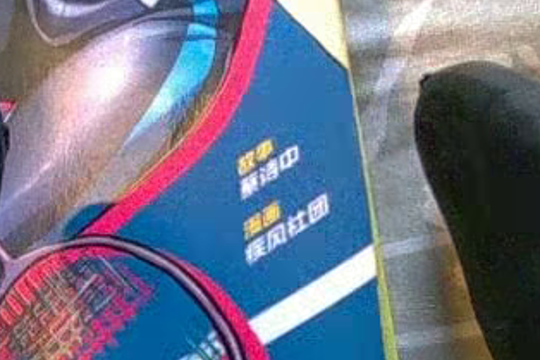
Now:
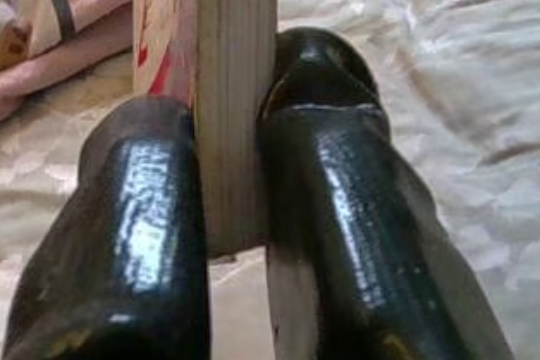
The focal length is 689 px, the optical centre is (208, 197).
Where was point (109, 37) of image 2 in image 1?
out of view
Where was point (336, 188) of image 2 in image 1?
moved
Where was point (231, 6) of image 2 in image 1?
moved
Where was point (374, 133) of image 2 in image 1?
on the gripper
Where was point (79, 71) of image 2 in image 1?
out of view
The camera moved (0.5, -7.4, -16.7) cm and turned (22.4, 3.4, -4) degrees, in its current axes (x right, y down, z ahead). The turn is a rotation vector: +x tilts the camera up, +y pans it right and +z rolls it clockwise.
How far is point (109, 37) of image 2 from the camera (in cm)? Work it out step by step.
In image 1: out of view, so can't triangulate
Depth: about 45.1 cm
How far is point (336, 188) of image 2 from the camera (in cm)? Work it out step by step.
In image 1: it moved, so can't triangulate
Depth: about 6.6 cm
